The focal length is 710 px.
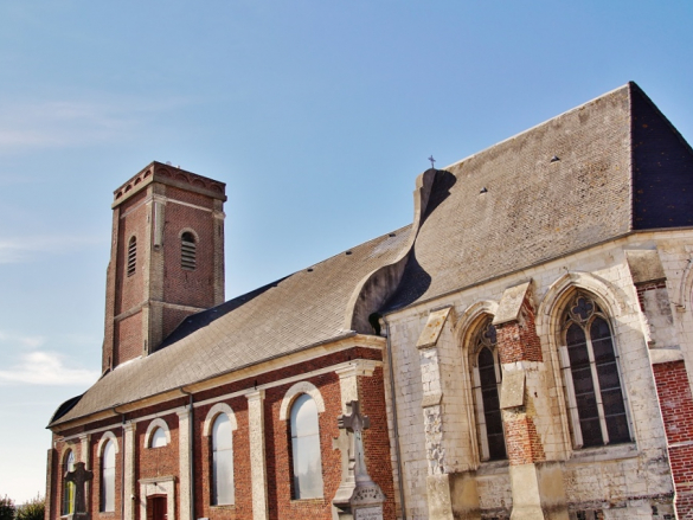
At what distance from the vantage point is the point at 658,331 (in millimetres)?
11481

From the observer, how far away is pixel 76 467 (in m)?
18.7

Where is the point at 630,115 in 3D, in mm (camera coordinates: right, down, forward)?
(6177, -3140, 15265)

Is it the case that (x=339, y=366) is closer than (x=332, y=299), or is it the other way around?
(x=339, y=366)

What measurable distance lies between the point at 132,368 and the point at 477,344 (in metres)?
16.4

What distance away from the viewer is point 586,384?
1299 centimetres

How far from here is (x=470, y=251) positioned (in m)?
16.2

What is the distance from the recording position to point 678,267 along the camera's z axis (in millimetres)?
12368

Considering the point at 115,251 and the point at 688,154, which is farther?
the point at 115,251

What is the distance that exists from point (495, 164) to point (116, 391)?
615 inches

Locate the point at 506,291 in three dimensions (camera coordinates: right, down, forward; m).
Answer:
(3.16, 0.63, 13.95)

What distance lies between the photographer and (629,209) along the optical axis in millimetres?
13062

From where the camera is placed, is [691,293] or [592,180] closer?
[691,293]

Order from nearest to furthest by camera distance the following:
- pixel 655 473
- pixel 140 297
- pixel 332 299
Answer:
pixel 655 473 < pixel 332 299 < pixel 140 297

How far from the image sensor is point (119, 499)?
2314 centimetres

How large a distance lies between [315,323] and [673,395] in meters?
9.18

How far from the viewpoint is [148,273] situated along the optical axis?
93.5 ft

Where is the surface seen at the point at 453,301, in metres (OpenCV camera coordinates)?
(2.29, 0.89, 15.23)

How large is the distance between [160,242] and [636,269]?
21160mm

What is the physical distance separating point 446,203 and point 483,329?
17.0 feet

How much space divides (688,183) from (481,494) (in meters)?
7.39

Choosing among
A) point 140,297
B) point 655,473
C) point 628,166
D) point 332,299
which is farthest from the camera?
point 140,297

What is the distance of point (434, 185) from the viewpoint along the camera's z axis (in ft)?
66.2
